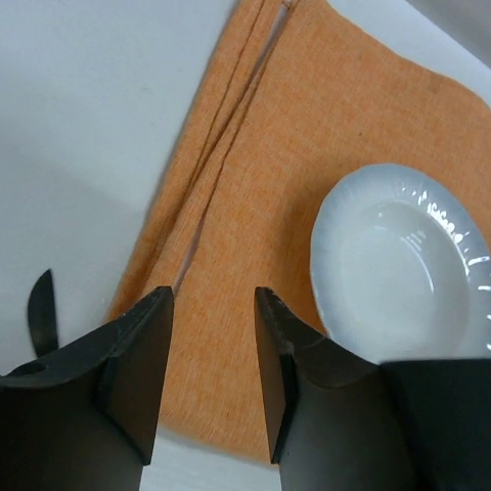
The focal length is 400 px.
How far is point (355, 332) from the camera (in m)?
0.273
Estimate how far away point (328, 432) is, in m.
0.055
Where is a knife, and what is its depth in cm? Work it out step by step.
Location: (42, 316)
Opposite edges: (28, 314), (55, 312)
Span in pixels = sqrt((55 - 28)^2 + (314 - 312)^2) = 27 px
Physical span: about 1.4 cm
Depth = focal length * physical span / span in pixels = 400 * 1.4 / 27 = 20.7 cm
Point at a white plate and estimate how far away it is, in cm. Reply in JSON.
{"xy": [406, 283], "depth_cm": 31.9}
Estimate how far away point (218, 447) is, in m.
0.226
